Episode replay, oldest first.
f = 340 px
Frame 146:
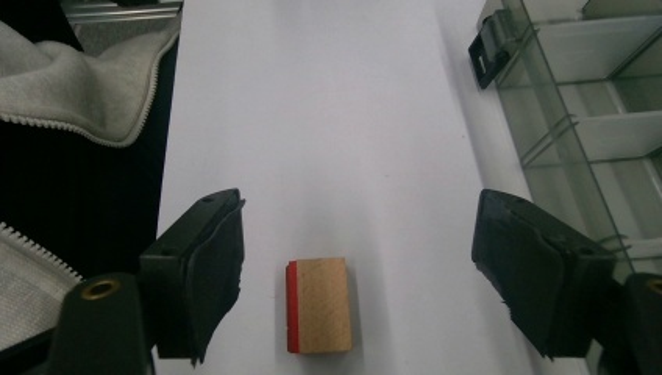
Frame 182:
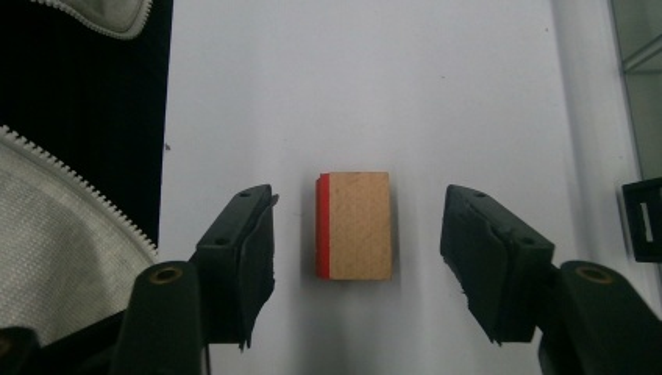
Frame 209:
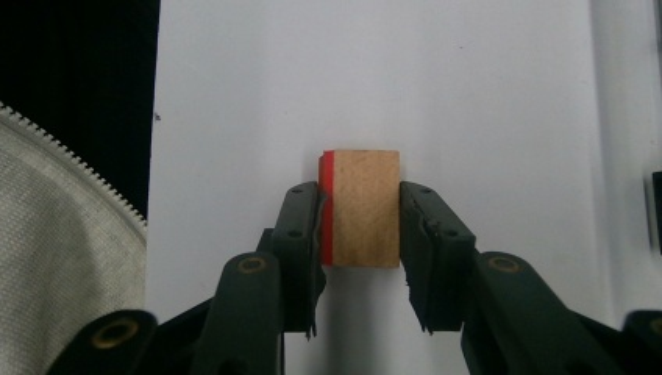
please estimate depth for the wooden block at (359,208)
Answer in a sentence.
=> The wooden block at (359,208) lies at roughly 87 millimeters from the camera.
